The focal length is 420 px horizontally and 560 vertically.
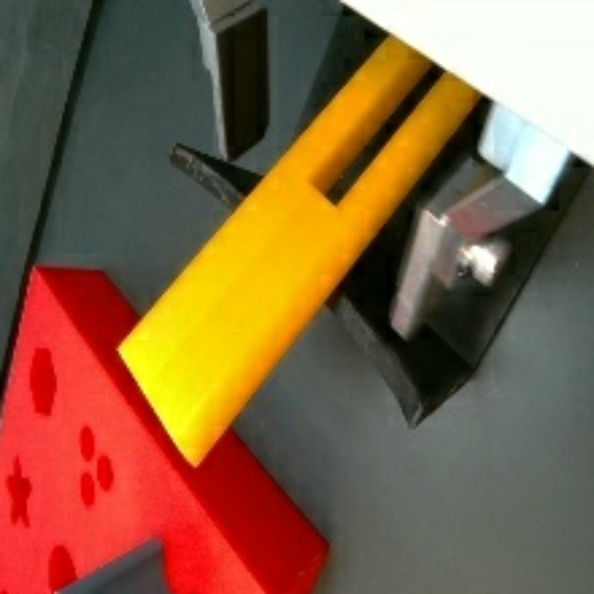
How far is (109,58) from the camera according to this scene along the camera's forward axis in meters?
0.32

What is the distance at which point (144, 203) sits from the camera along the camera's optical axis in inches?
11.57

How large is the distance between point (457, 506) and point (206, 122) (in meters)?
0.21

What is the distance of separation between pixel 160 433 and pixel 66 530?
99 mm

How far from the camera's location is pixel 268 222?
0.14 metres

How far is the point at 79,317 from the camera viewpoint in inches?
10.30

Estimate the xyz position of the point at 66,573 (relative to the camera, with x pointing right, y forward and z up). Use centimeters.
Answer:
(-15.4, 27.6, -13.8)

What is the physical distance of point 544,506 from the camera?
163 millimetres

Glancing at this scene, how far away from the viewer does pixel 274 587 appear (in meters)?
0.18

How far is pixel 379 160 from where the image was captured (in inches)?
5.83

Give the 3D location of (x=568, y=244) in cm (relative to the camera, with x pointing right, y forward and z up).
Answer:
(10.2, 15.9, 1.5)

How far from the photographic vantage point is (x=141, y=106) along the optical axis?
296mm

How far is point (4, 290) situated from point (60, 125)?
0.425ft

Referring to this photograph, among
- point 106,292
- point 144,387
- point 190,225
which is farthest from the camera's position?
point 106,292

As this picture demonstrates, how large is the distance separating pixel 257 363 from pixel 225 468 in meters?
0.11

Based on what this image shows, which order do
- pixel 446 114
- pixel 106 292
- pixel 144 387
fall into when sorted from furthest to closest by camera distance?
1. pixel 106 292
2. pixel 446 114
3. pixel 144 387

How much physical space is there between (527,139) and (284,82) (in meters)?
0.16

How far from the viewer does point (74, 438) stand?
25.2cm

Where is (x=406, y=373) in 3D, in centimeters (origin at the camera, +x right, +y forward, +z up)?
(3.2, 12.4, -1.7)

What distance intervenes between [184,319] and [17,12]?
294 millimetres

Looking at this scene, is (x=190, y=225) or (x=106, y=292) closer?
(x=190, y=225)

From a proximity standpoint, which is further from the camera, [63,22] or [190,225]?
[63,22]

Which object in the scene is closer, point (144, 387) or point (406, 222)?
point (144, 387)
